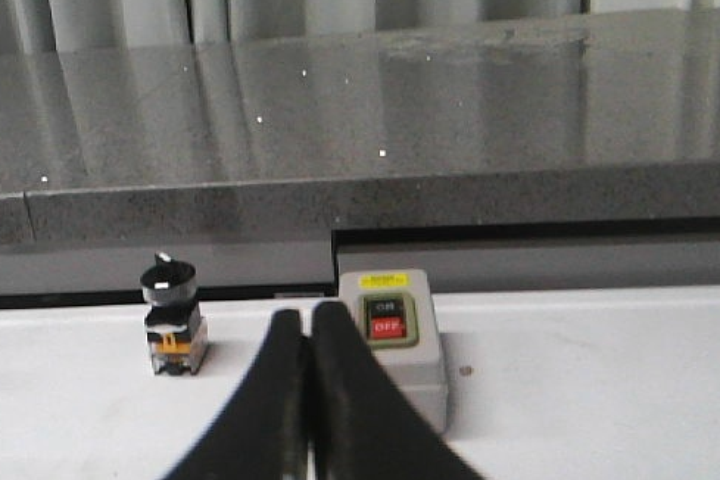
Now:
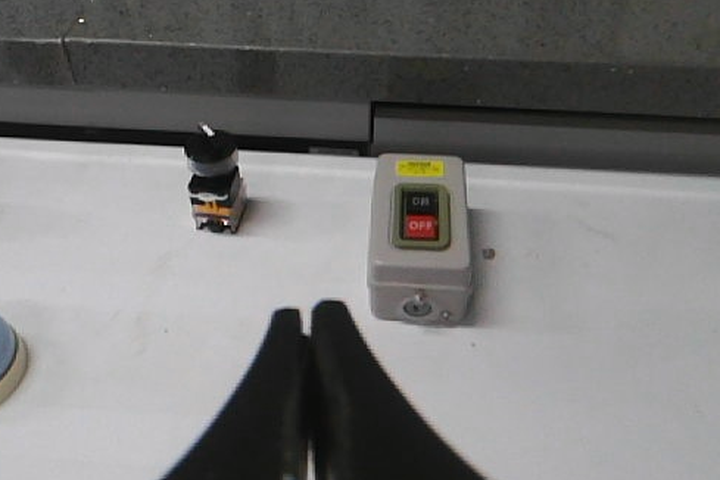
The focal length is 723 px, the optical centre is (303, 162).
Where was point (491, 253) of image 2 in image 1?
[467, 370]
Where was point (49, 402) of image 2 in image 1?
out of view
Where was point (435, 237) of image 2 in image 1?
[402, 335]
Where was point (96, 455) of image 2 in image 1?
out of view
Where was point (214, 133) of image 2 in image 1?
[171, 259]
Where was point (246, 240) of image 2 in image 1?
[207, 380]
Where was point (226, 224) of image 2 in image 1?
[185, 365]
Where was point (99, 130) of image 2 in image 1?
[58, 295]
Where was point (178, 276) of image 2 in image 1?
[133, 419]
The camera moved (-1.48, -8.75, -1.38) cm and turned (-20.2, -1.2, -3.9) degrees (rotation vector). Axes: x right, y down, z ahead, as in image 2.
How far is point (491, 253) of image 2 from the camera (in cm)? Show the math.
In image 1: (467, 370)
Lens distortion: small
With the camera's turn undone = (467, 370) rotated by (20.2, 1.2, 3.9) degrees = (471, 121)
Shift in y = 121 − 253 = -132 px
Pixels from centre = 121 − 162 = -41 px
Depth = (focal length × move down − pixels from centre × move ahead) / shift = (723 × (-8.75) − (-41) × (-1.38)) / (-132) = (-6326.25 − 56.58) / (-132) = -6382.83 / (-132) = 48.4 cm
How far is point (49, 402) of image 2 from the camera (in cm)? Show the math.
In image 1: out of view, so can't triangulate
Estimated depth ≈ 40.3 cm
